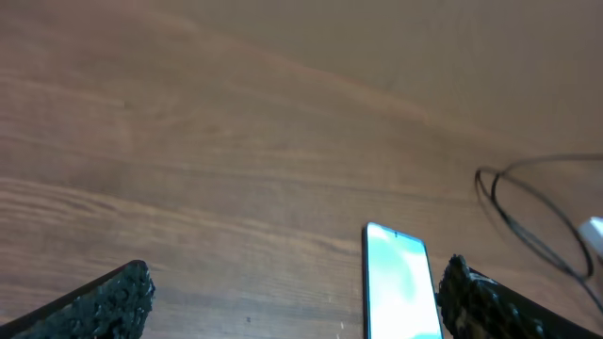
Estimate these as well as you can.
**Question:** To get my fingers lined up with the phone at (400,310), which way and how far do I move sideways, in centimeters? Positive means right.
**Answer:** 9.0

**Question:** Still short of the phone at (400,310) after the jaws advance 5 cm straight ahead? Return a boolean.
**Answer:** true

